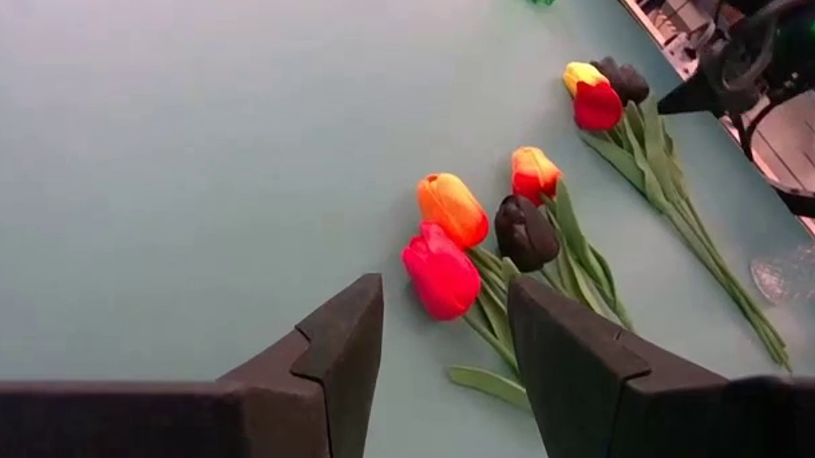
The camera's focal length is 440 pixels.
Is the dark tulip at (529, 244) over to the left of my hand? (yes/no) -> no
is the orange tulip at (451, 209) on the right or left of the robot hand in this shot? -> right
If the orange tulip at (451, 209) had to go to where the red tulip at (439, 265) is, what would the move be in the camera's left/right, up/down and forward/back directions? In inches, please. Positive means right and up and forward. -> -0.3, -1.1, -0.7
